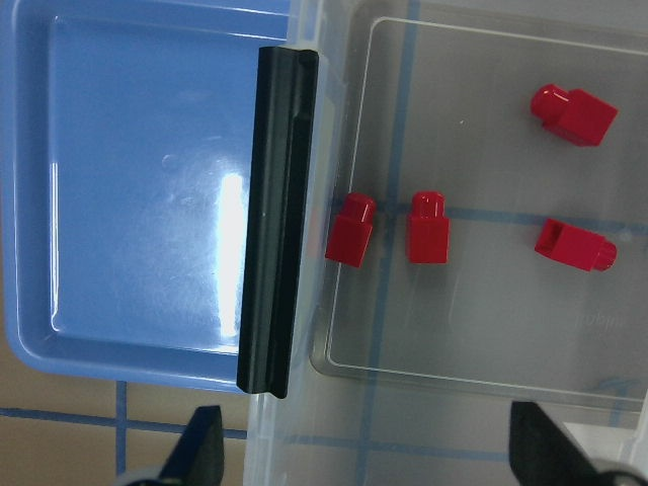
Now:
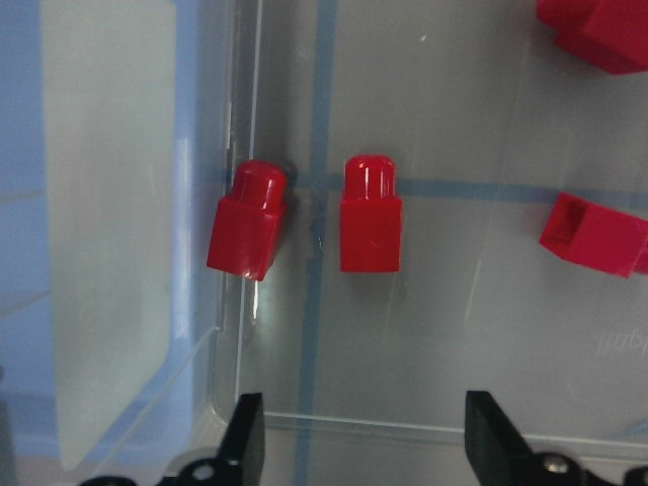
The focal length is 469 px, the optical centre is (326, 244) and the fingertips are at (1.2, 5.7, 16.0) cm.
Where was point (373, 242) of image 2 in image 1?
[431, 244]
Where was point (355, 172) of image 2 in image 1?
[419, 201]
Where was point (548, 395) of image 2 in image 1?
[544, 357]
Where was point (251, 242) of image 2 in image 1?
[354, 243]
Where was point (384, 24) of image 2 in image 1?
[437, 114]
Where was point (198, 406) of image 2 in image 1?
[305, 361]
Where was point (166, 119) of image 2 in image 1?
[324, 170]
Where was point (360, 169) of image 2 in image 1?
[423, 200]
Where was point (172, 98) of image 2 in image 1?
[326, 157]
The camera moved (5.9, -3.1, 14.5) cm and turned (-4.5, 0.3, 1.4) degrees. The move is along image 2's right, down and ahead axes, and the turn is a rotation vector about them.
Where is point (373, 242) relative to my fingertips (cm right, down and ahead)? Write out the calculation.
Match in image 1: (431, 244)
Lens distortion: small
Corrected for the turn = (431, 244) rotated by (4.5, -0.3, -1.4) degrees = (428, 205)
Parallax in x = 428 - 373 = 55 px
Pixels from centre = 428 - 326 = 102 px
Depth = (focal length * move right - pixels from centre * move ahead) / parallax = (469 * 5.9 - 102 * 14.5) / 55 = (2767.1 - 1479) / 55 = 1288.1 / 55 = 23.4 cm
Right of the camera = (x - centre x) * depth / focal length = (373 - 326) * 23.4 / 469 = 2.3 cm
Down from the camera = (y - centre y) * depth / focal length = (242 - 244) * 23.4 / 469 = -0.1 cm
From the fingertips = (right, down, depth) - fingertips = (2.3, -0.1, 23.4) - (1.2, 5.7, 16.0) = (1.1, -5.8, 7.4) cm
Between the fingers? no
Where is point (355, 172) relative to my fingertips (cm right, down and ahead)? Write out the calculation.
Match in image 1: (419, 201)
Lens distortion: small
Corrected for the turn = (419, 201) rotated by (4.5, -0.3, -1.4) degrees = (416, 161)
Parallax in x = 416 - 355 = 61 px
Pixels from centre = 416 - 326 = 90 px
Depth = (focal length * move right - pixels from centre * move ahead) / parallax = (469 * 5.9 - 90 * 14.5) / 61 = (2767.1 - 1305) / 61 = 1462.1 / 61 = 24.0 cm
Right of the camera = (x - centre x) * depth / focal length = (355 - 326) * 24.0 / 469 = 1.5 cm
Down from the camera = (y - centre y) * depth / focal length = (172 - 244) * 24.0 / 469 = -3.7 cm
From the fingertips = (right, down, depth) - fingertips = (1.5, -3.7, 24.0) - (1.2, 5.7, 16.0) = (0.3, -9.4, 8.0) cm
Between the fingers? no
